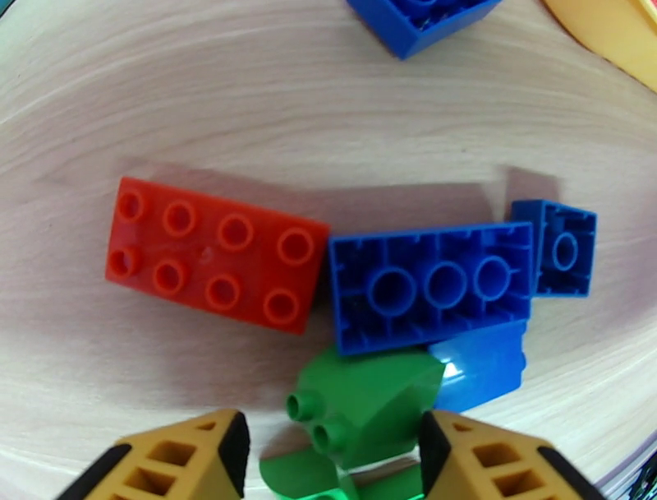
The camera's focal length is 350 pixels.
Input: Whether the overturned blue brick at (431, 288) is to the gripper's right. Write 1 for yes and 0 for no.
Output: 1
Input: Is the pointing axis of your fingers within 20 mm of the red eight-stud brick at (213, 255)? Write 1 for yes and 0 for no.
Output: 0
Input: The curved green lego at (360, 403) relative to the end effector axis, up/down, as seen from the wrist camera? Answer in millimetres.
Output: Should be 13 mm up.
Input: For alignment with the curved green lego at (360, 403), what lateral step should the arm take? Answer in millimetres.
Output: Should be 5 mm to the right.
Input: Along the approach axis only, how far from the fingertips to the red eight-stud brick at (213, 255)? Answer in millimetres.
Output: 21 mm more.
Input: How far is the overturned blue brick at (431, 288) from where the picture was taken? Answer in millimetres.
Output: 97 mm, roughly.
